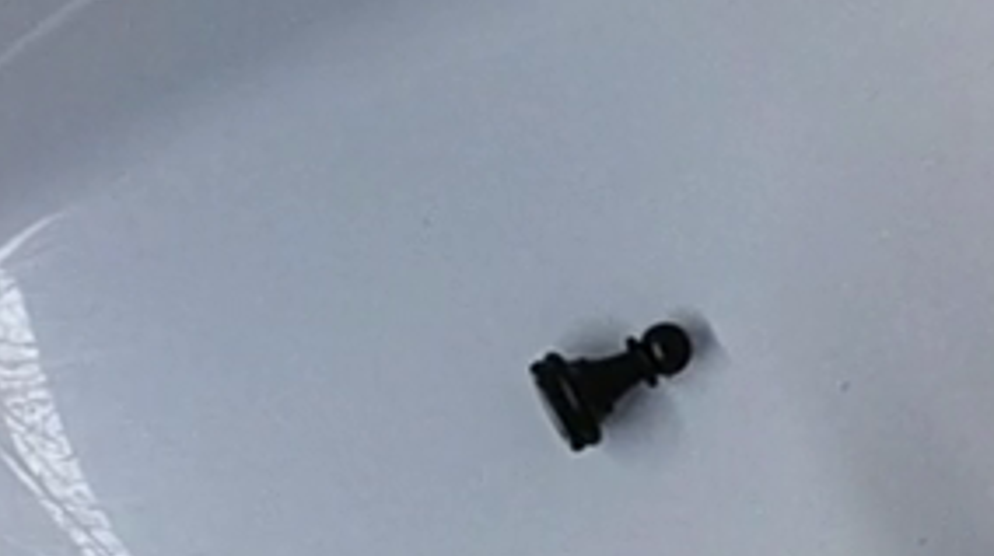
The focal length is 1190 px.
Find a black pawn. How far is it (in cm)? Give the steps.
Pixel: (582, 389)
Edge pixels: (549, 410), (687, 342)
Span in pixels = √((687 − 549)² + (410 − 342)²) = 154 px
Physical span ≈ 2.4 cm
Distance = focal length × physical span ÷ span in pixels = 1190 × 2.4 ÷ 154 = 18.5 cm
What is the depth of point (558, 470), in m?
0.185
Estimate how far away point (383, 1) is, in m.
0.191
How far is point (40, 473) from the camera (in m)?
0.194
